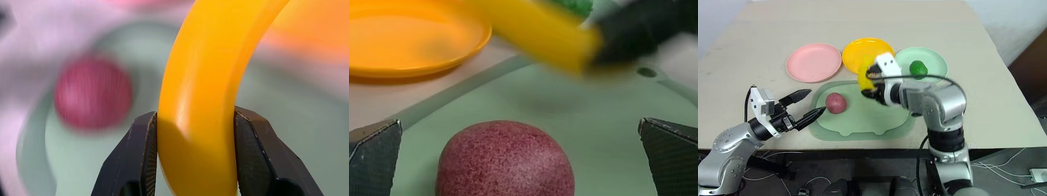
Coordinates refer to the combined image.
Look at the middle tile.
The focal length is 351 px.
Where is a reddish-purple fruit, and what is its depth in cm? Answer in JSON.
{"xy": [504, 183], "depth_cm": 14.2}
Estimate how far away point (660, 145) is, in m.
0.091
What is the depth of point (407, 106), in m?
0.259
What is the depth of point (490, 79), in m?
0.303
